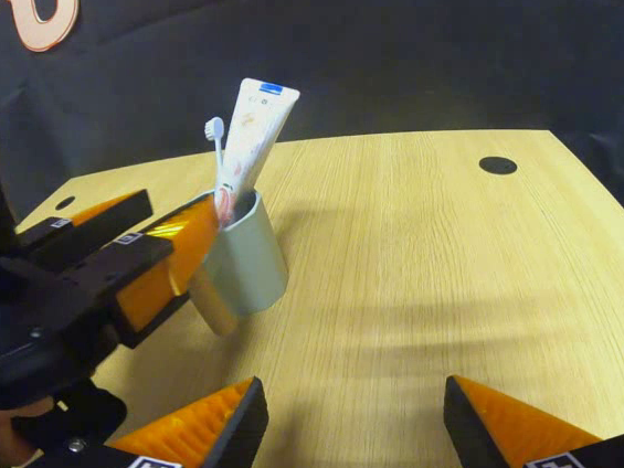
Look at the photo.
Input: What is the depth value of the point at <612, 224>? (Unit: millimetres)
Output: 302 mm
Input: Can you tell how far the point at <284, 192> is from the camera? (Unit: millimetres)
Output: 478 mm
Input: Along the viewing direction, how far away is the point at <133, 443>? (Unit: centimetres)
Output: 9.0 cm
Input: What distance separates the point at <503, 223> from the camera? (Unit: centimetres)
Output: 34.6 cm
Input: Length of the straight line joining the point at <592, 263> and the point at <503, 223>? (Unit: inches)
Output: 4.4 in
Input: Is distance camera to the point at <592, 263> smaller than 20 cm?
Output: no
